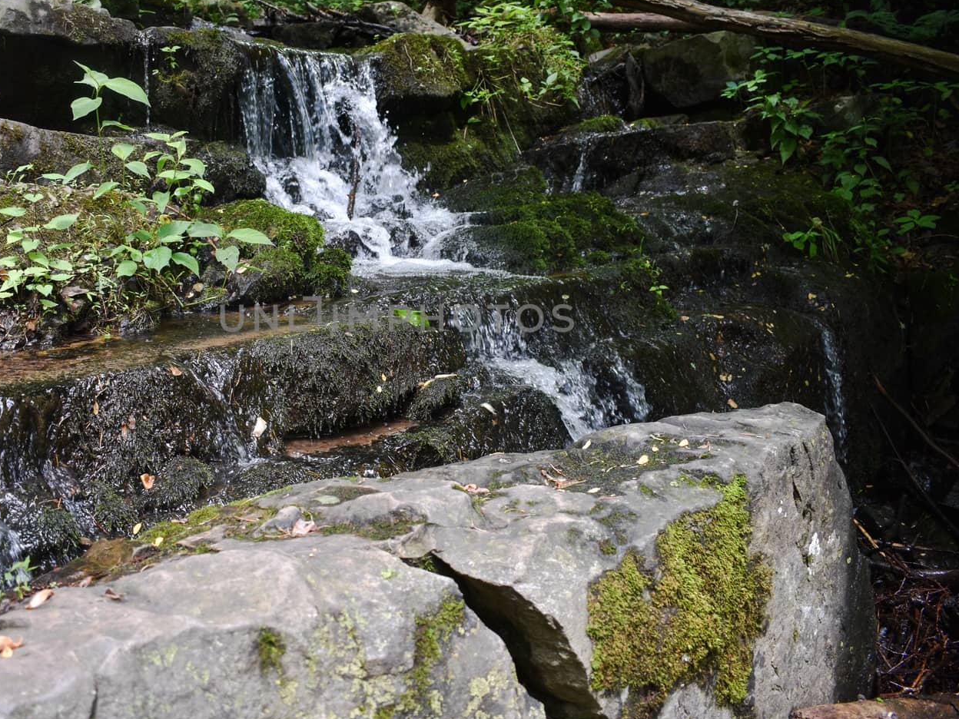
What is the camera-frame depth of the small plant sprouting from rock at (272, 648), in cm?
160.5
